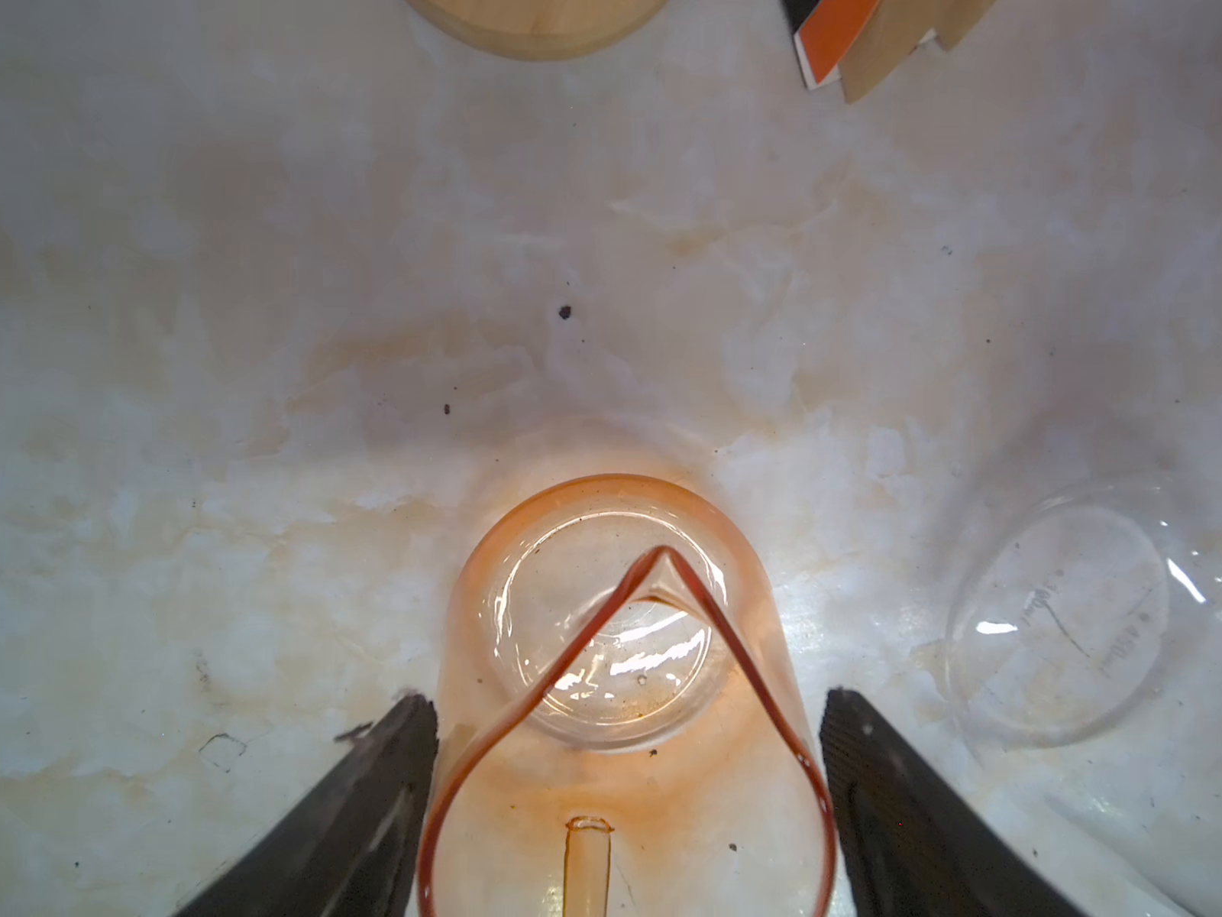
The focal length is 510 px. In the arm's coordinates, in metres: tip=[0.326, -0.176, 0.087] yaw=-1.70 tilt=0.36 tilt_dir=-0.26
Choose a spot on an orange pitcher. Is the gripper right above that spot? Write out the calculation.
Orange pitcher: at (606, 636)
Where the gripper would land: (607, 571)
Offset right in the image ≈ 0.000 m
Offset up in the image ≈ -0.021 m
Image right, in the arm's axes = (cos(yaw), sin(yaw)) = (cos(-1.70), sin(-1.70)) = (-0.129, -0.992)
Image up, in the arm's axes = (-sin(yaw), cos(yaw)) = (0.992, -0.129)
Move = offset right × image right + offset up × image up = 0.000 × (-0.129, -0.992) + (-0.021) × (0.992, -0.129) = (-0.021, 0.003) m
Target = tip + move = (0.326, -0.176) + (-0.021, 0.003) = (0.305, -0.173) m
Length of the move = √((-0.021)² + 0.003²) = 0.021 m
Lined up (within 0.02 m)? 0.021 ≥ 0.02, so no
